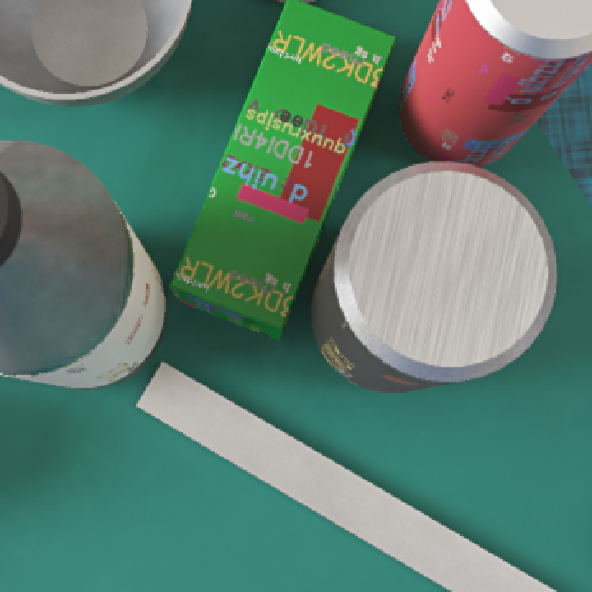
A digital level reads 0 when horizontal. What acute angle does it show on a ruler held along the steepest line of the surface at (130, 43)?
0°
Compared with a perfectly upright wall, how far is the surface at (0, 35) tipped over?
29°
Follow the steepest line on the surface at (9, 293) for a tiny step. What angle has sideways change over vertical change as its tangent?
27°
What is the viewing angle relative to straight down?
8°
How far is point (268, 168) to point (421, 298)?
4.2 inches
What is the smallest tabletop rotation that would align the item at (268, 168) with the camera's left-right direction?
69°
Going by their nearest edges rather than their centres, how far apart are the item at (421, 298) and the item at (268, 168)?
0.2 inches
